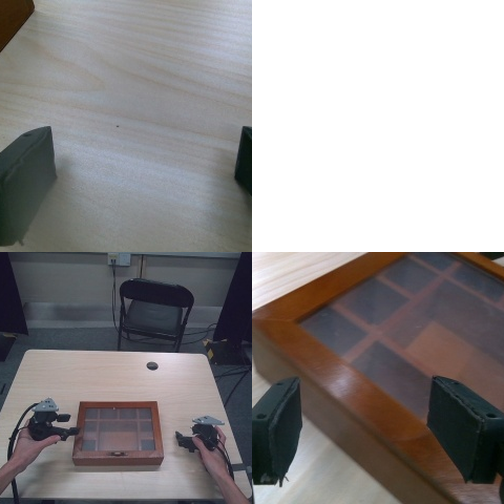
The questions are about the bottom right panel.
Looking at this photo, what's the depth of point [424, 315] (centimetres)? 20.8 cm
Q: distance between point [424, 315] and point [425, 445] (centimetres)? 12.6 cm
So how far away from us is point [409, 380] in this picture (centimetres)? 16.3 cm
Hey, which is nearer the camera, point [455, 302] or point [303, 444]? point [303, 444]
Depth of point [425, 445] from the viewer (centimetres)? 11.9 cm
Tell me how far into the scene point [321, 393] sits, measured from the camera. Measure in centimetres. 13.8 cm
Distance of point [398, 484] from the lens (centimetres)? 14.7 cm
